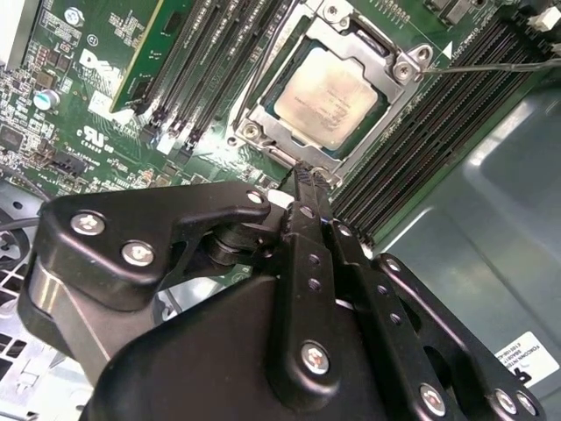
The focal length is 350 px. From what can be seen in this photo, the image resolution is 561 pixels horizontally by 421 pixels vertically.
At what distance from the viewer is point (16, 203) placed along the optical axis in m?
0.224

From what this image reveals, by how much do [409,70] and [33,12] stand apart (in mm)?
179

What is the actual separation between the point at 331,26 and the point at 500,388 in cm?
15.5

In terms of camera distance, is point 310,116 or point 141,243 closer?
point 141,243

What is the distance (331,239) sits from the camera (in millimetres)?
120

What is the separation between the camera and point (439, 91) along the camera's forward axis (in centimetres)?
18.3

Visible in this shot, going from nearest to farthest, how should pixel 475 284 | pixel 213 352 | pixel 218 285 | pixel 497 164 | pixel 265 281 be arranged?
pixel 213 352 < pixel 265 281 < pixel 475 284 < pixel 497 164 < pixel 218 285

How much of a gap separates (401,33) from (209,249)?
0.142 meters

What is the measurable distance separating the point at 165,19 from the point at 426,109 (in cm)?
13.7

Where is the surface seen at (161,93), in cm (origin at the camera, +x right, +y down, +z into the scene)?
(-6.0, -5.9, 17.6)

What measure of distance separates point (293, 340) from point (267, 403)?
0.036ft

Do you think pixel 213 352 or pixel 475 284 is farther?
pixel 475 284

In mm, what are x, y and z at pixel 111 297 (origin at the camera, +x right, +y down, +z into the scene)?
(-32, 17, 65)

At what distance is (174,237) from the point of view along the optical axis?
84 millimetres

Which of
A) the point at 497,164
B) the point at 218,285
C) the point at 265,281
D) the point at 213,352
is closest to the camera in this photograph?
the point at 213,352

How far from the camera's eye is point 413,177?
8.25 inches

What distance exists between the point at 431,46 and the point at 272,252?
13.7cm

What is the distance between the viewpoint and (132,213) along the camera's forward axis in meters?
0.078

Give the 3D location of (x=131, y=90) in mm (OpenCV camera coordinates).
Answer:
(-66, -53, 155)

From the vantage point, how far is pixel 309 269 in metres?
0.087

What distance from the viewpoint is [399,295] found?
10.9cm

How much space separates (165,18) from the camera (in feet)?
0.463

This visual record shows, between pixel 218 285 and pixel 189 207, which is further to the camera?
pixel 218 285
